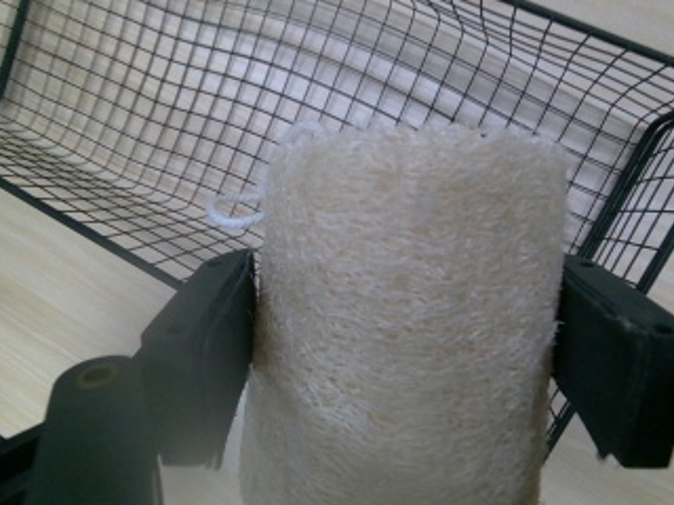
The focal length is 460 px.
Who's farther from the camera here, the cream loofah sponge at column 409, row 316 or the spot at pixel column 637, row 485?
Seen from the camera, of the cream loofah sponge at column 409, row 316 and the spot at pixel column 637, row 485 the further one is the spot at pixel column 637, row 485.
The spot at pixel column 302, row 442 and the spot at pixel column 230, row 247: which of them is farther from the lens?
Measured from the camera, the farther of the spot at pixel column 302, row 442 and the spot at pixel column 230, row 247 is the spot at pixel column 230, row 247.
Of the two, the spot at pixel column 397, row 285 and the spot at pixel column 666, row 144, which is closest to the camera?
Of the spot at pixel column 397, row 285 and the spot at pixel column 666, row 144, the lower depth value goes to the spot at pixel column 397, row 285.
